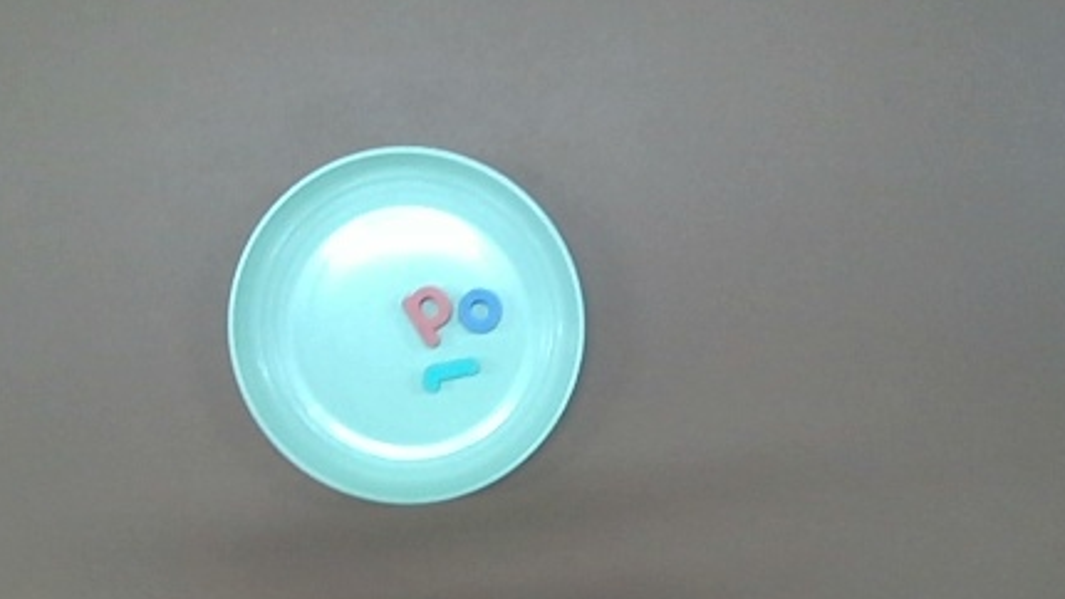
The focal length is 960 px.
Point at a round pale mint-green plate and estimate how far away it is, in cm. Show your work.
Pixel: (390, 417)
Opposite edges: (229, 324), (583, 324)
Size in pixels = 583 - 229 = 354 px
Actual size ≈ 19.7 cm
Depth = focal length × actual size / size in pixels = 960 × 19.7 / 354 = 53.4 cm
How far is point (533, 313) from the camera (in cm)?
54.6
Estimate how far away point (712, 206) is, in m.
0.551
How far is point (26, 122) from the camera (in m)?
0.541
